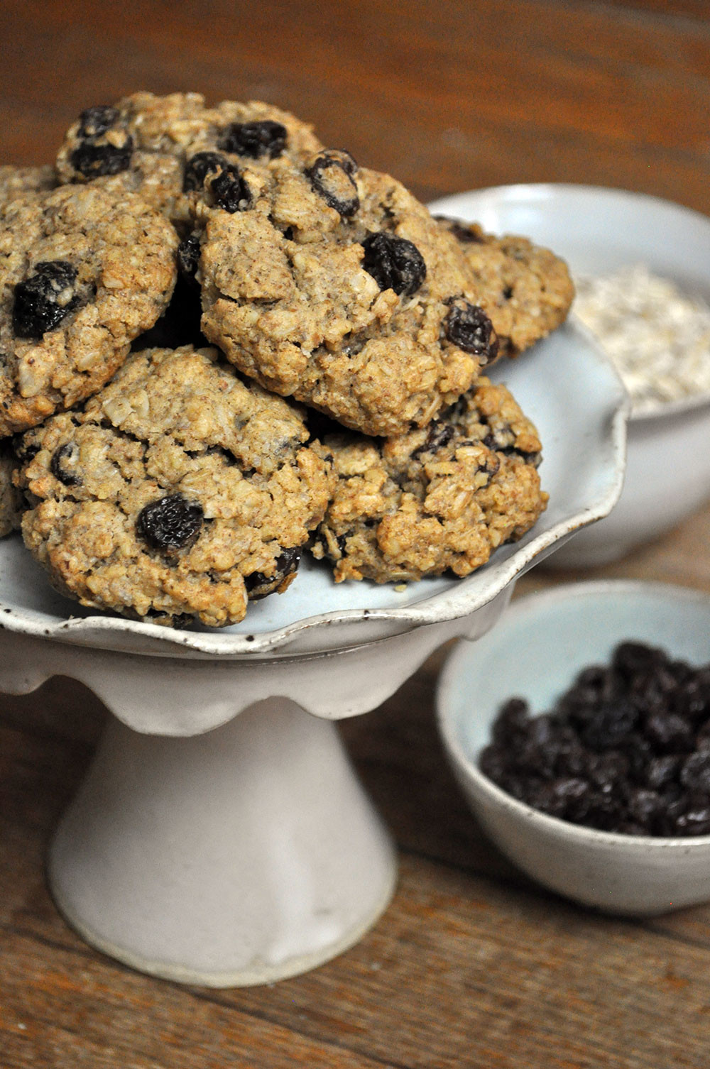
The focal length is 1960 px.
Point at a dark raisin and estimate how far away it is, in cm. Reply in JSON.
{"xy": [44, 298], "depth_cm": 40.9}
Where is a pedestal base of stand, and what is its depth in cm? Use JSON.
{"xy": [223, 850], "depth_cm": 51.2}
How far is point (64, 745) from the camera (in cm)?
60.0
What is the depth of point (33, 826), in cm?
56.8
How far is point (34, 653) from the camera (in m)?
0.428
